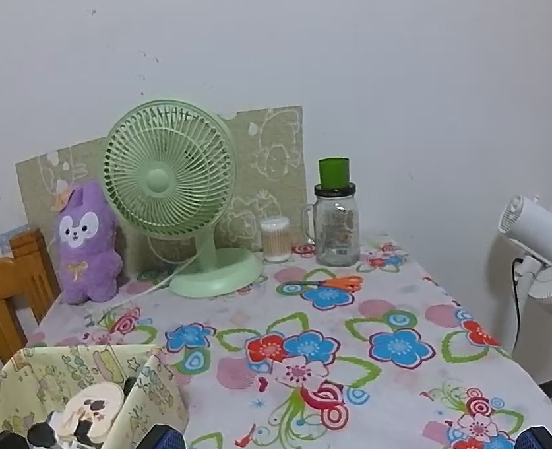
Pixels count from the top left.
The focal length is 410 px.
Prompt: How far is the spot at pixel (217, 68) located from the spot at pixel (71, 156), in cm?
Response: Estimated: 32.8 cm.

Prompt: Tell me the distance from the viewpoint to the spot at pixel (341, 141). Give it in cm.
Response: The depth is 79.6 cm.

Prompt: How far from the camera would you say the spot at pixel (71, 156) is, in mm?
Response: Maybe 741 mm.

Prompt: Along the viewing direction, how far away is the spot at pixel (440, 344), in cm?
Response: I'd say 45.6 cm.

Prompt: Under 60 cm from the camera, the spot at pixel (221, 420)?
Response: yes

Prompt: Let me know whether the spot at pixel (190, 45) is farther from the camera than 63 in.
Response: no

